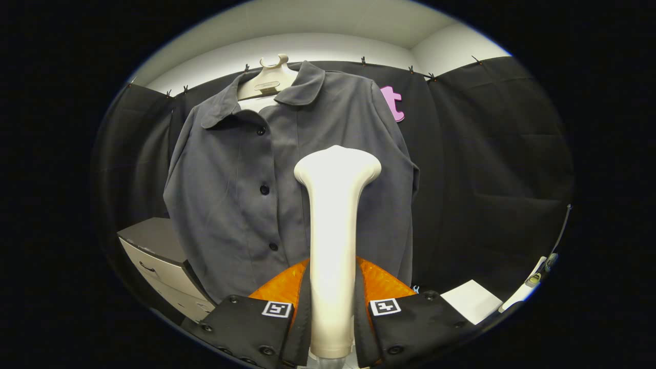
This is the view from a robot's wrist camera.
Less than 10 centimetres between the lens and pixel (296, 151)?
No.
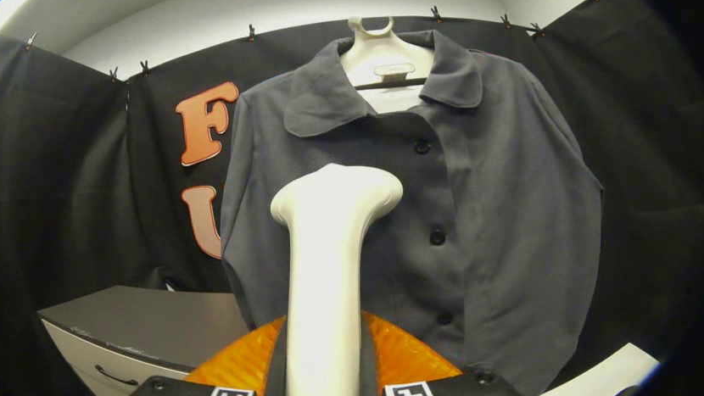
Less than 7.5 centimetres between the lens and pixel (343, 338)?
No.
